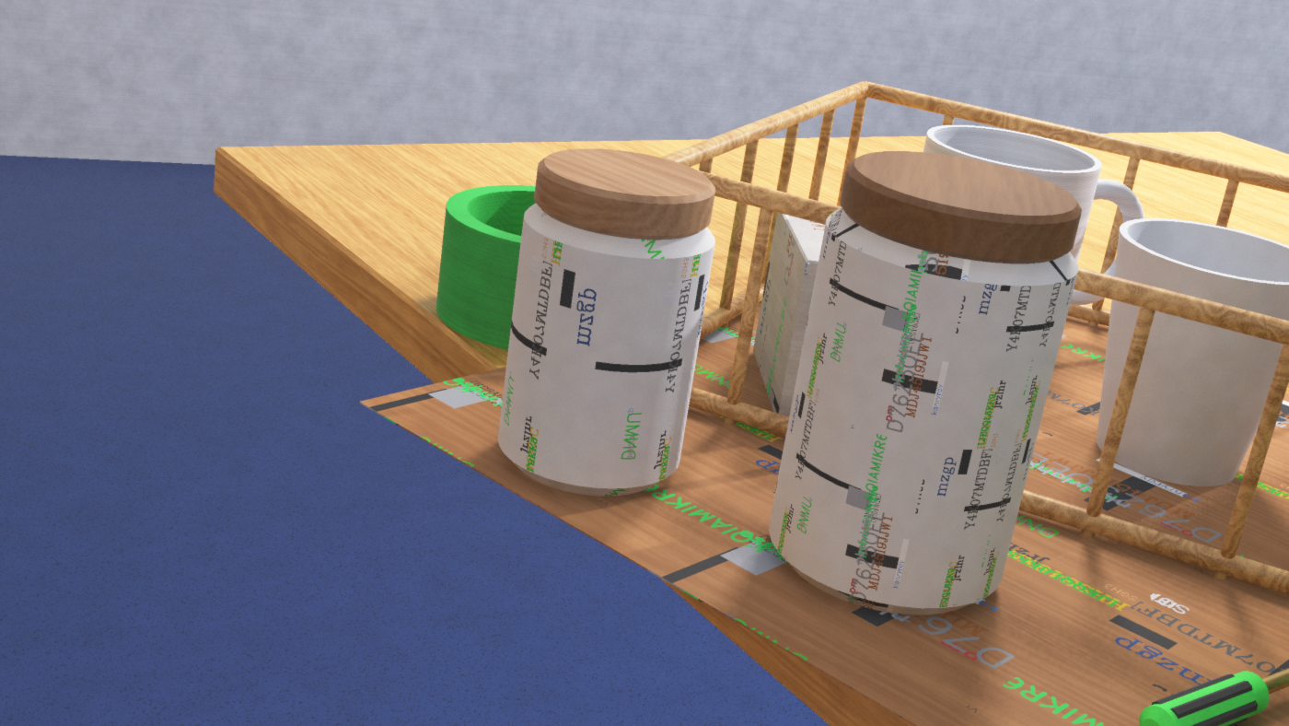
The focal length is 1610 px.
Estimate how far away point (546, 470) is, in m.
0.560
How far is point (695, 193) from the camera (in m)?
0.537
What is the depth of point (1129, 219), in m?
0.789
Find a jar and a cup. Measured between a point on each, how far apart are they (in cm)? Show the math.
Jar: at (923, 380), depth ≈ 48.3 cm
Cup: at (1192, 361), depth ≈ 62.7 cm
Difference across the image ≈ 13.0 cm
Depth difference = 62.7 - 48.3 = 14.4 cm
Distance = √(difference across the image² + depth difference²) = √(13.0² + 14.4²) = 19.4 cm
